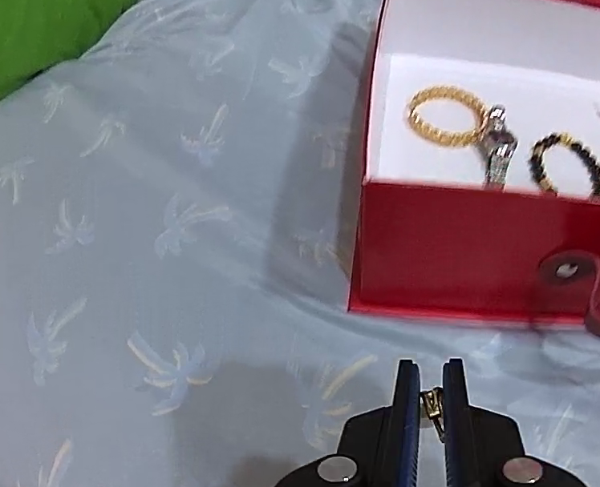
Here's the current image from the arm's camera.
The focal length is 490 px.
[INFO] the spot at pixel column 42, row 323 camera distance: 0.260 meters
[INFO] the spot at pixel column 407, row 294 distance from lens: 0.239 meters
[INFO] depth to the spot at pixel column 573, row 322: 0.226 meters
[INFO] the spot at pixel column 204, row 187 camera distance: 0.314 meters
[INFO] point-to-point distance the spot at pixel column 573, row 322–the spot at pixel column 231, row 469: 0.187 meters
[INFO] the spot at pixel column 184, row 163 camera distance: 0.330 meters
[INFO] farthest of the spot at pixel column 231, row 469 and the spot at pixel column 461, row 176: the spot at pixel column 461, row 176
